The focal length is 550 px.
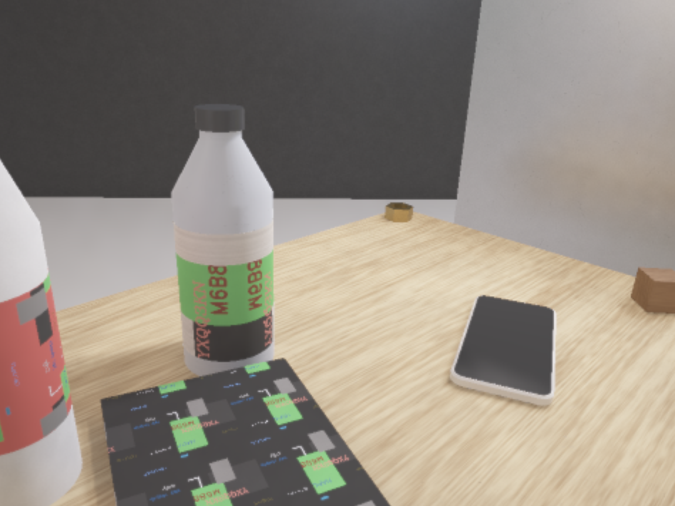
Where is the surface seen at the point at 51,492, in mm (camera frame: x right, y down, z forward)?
(-143, 120, 273)

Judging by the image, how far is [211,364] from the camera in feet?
1.225

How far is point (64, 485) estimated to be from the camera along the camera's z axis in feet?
0.918

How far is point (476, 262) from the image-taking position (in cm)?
59.4

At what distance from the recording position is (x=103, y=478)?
0.292 m

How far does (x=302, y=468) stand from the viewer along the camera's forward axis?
0.289 metres

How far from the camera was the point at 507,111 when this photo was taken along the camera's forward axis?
803mm

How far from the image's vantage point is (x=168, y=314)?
46.2 cm

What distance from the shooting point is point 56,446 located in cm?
27.0

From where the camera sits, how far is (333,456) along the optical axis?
0.977 ft
